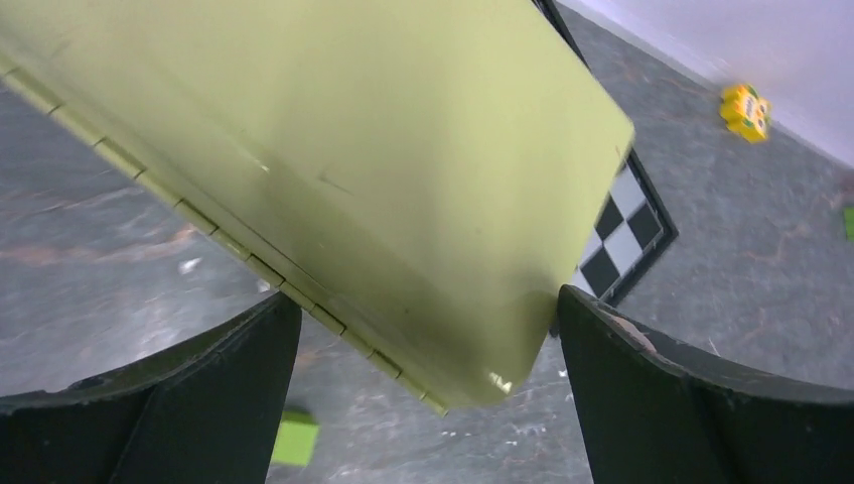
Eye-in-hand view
Query: Horizontal alignment with the chequered board at (626, 236) requires moving which way, left or right? Tell me briefly.
Result: From what I can see, right.
Query: Does the TCP fall short of the chequered board at (626, 236) after 10 centimeters along its heading?
Result: Yes.
